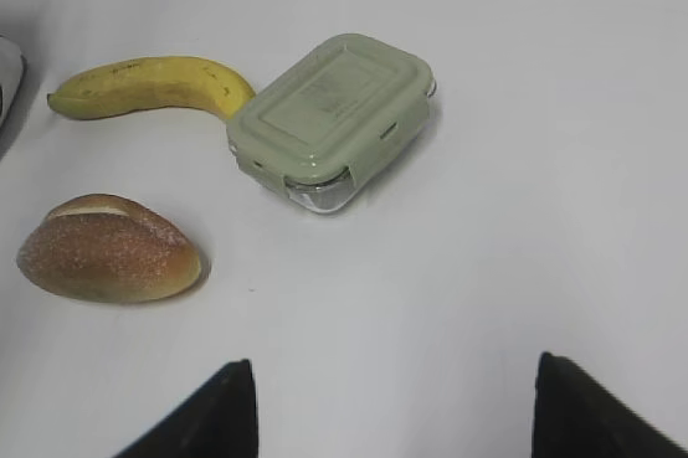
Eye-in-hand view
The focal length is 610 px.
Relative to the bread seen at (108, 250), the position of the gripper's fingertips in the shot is lower.
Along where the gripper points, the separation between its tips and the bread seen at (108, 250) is 245 mm.
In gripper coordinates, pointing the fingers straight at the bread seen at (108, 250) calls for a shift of 166 mm left and 65 mm down.
